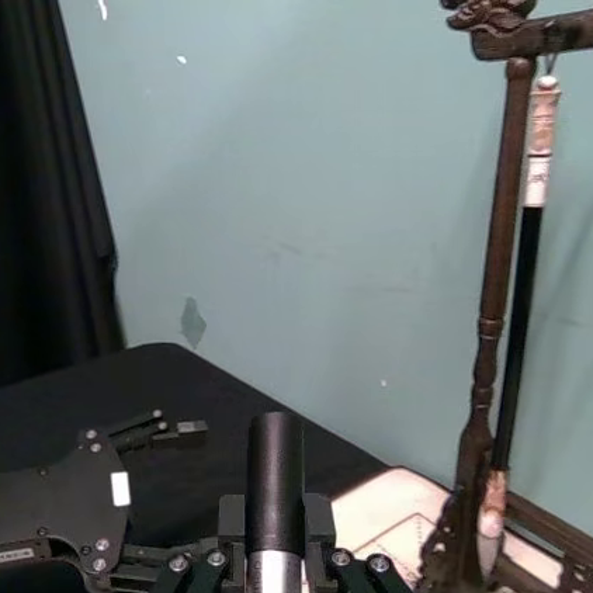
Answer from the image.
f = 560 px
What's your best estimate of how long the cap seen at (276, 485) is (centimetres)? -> 4.0 centimetres
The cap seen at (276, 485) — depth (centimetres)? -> 16.1 centimetres
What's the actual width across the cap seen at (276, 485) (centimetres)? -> 1.6 centimetres
